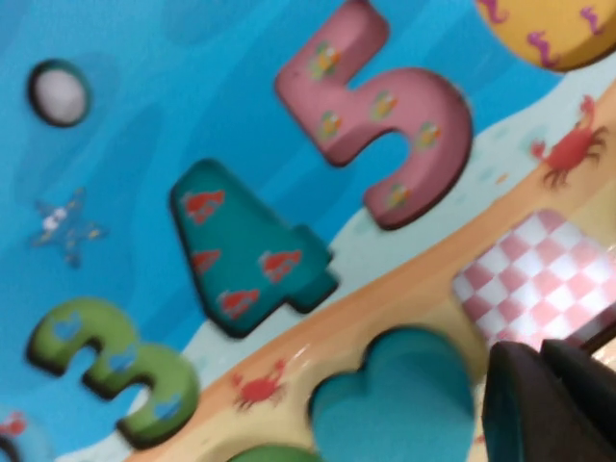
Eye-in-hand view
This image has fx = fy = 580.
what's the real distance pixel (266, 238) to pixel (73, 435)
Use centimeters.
6.4 cm
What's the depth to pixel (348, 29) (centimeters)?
10.2 cm
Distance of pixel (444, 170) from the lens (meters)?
0.111 m
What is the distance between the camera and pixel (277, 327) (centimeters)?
12.3 cm
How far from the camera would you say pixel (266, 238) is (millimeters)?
116 mm
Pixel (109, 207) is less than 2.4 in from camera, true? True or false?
False
